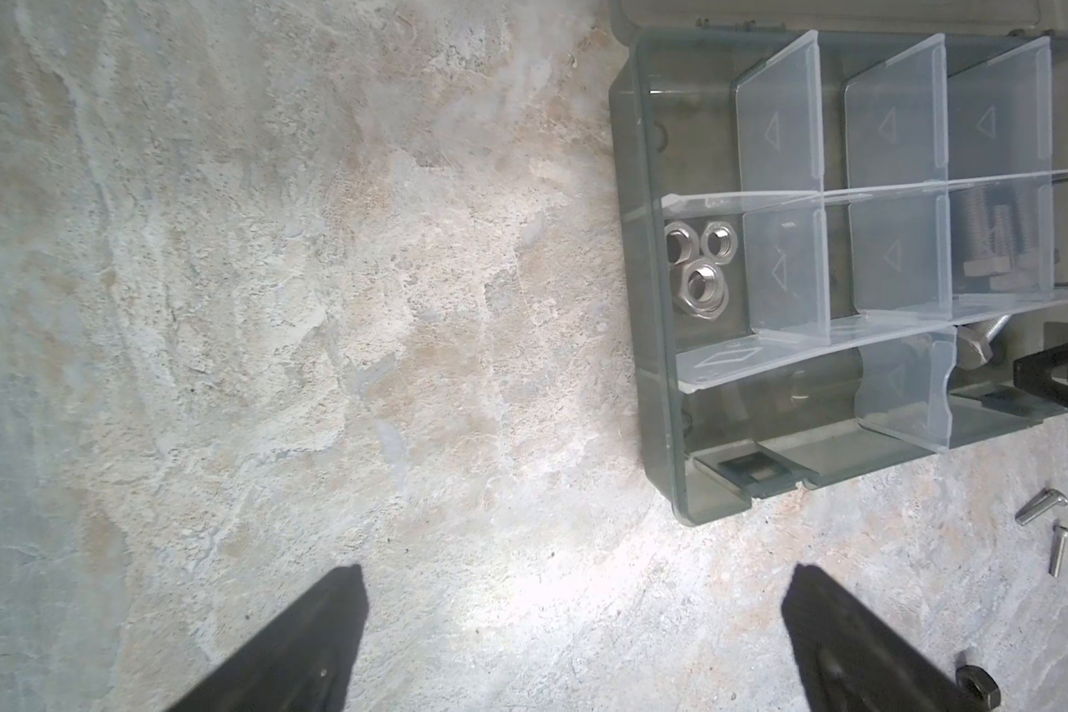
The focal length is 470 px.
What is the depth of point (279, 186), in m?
0.196
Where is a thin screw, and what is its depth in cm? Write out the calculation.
Position in the image: (1050, 496)
Edge pixels: (1015, 516), (1061, 493)
Size in the image = √((1061 − 1015)² + (516 − 493)²) = 51 px
Physical size ≈ 4.0 cm
Depth = focal length × physical size / size in the image = 470 × 4.0 / 51 = 36.9 cm
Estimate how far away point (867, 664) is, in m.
0.068
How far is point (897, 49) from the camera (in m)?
0.231
